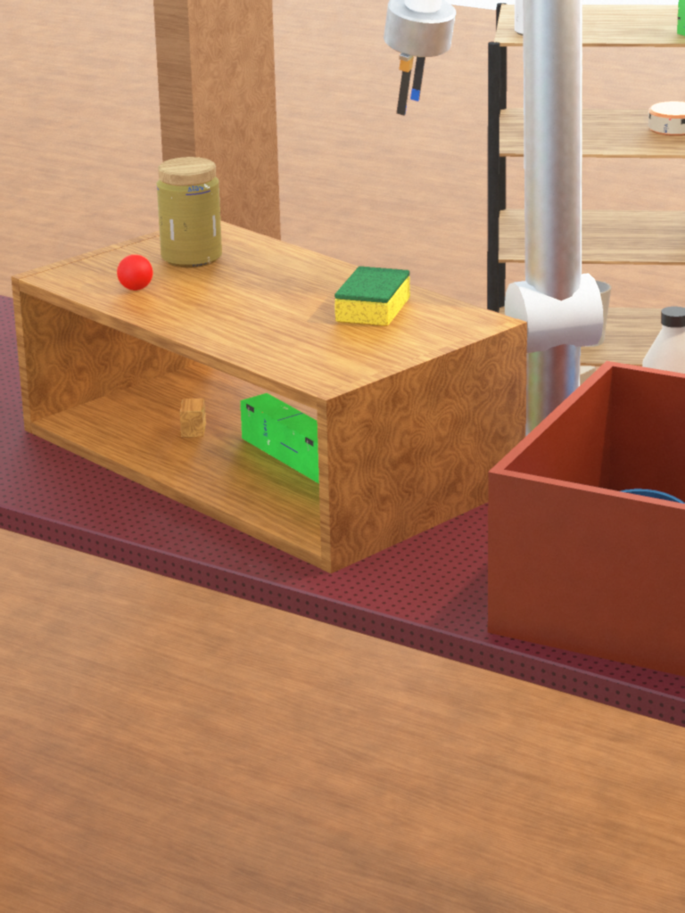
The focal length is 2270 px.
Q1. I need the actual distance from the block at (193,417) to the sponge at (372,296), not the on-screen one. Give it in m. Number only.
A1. 0.3

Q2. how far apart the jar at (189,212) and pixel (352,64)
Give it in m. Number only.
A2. 4.4

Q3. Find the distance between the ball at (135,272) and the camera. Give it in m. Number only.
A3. 2.5

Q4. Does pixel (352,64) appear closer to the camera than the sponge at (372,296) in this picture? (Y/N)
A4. N

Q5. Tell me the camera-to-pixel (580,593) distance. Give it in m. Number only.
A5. 2.1

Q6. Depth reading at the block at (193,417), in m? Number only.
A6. 2.6

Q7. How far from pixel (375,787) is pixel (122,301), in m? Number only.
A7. 1.0

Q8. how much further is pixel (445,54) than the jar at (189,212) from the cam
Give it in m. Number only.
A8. 4.4

